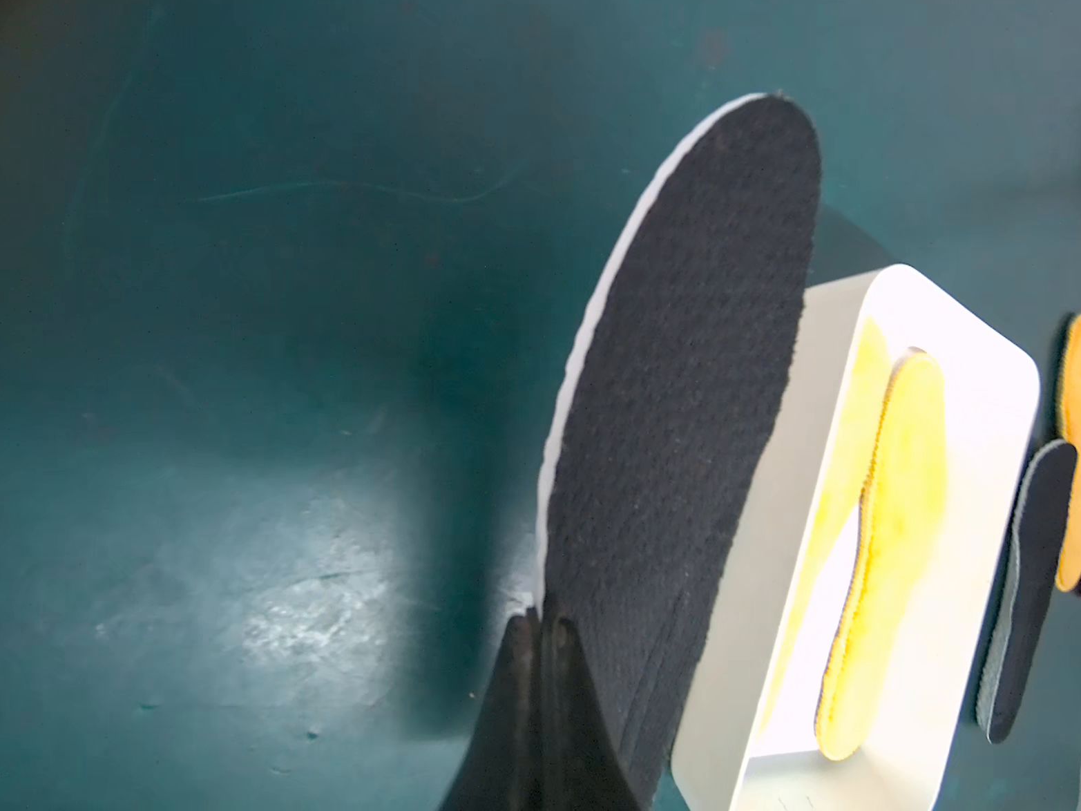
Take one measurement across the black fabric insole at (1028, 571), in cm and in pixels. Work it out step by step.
Actual span ≈ 23.6 cm
Edges: (995, 742), (1055, 440)
Span in the image = √((1055 − 995)² + (742 − 440)²) = 308 px
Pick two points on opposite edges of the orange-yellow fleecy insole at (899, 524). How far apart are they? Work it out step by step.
Actual span ≈ 23.1 cm
Edges: (849, 755), (935, 360)
Span in the image = √((935 − 849)² + (755 − 360)²) = 404 px
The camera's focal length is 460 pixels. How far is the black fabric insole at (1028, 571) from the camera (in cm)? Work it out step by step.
Depth = focal length × actual span / span in the image = 460 × 23.6 / 308 = 35.2 cm
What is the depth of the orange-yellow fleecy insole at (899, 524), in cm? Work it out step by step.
Depth = focal length × actual span / span in the image = 460 × 23.1 / 404 = 26.3 cm
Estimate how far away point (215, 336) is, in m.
0.134
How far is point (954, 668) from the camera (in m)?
0.275
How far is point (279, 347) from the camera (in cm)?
14.0
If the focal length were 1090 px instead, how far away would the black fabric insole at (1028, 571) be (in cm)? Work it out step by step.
Depth = focal length × actual span / span in the image = 1090 × 23.6 / 308 = 83.5 cm
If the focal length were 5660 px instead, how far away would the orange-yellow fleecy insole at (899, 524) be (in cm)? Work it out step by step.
Depth = focal length × actual span / span in the image = 5660 × 23.1 / 404 = 323.6 cm
